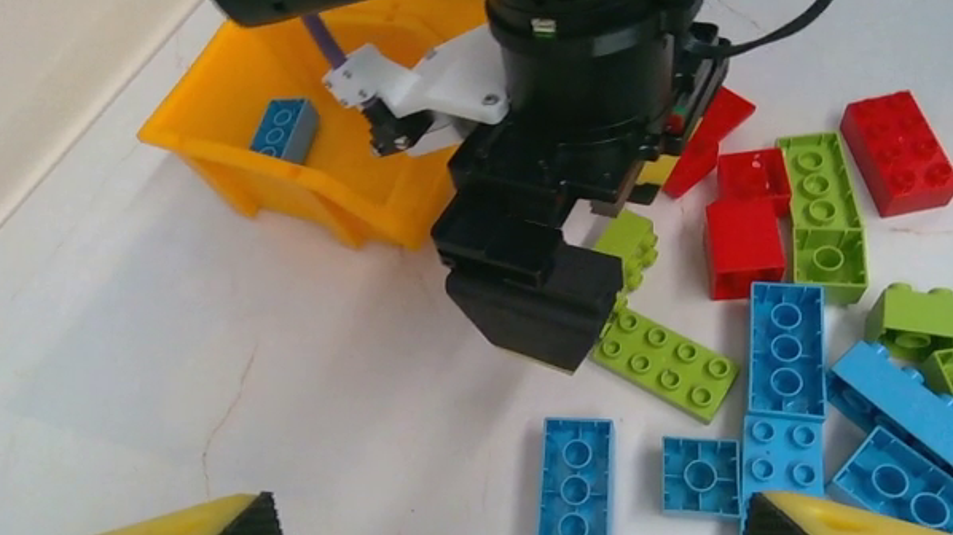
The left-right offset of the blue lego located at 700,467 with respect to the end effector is nine centimetres to the right.
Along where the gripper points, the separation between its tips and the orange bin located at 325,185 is twenty-five centimetres.
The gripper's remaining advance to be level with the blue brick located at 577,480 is fifteen centimetres.
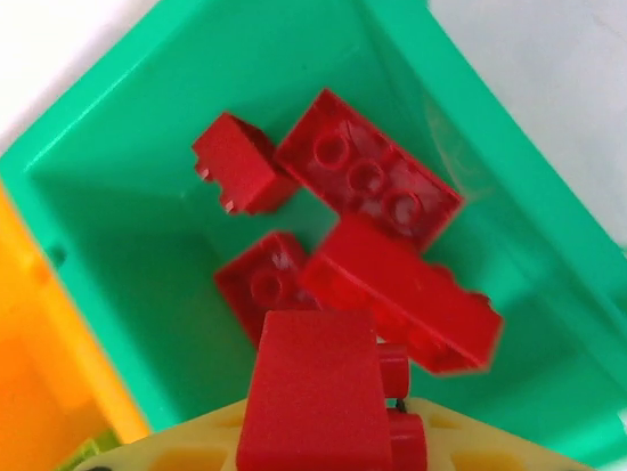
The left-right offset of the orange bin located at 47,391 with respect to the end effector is fourteen centimetres to the left.
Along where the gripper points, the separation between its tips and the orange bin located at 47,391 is ten centimetres.
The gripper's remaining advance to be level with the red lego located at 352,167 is eight centimetres.
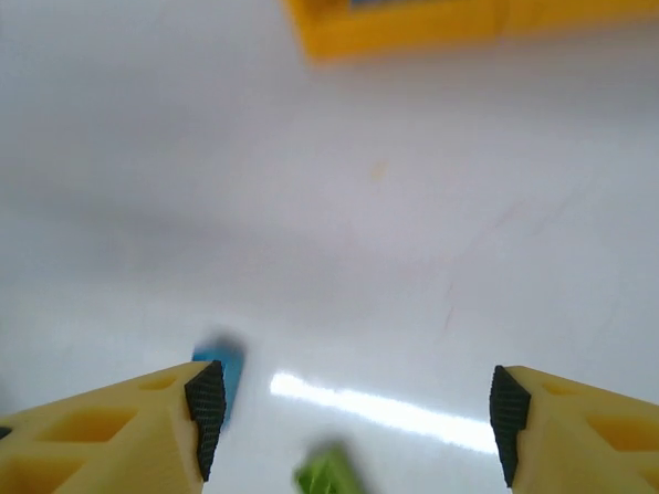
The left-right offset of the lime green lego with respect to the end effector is two centimetres to the left.
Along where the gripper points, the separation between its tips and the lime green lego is eleven centimetres.
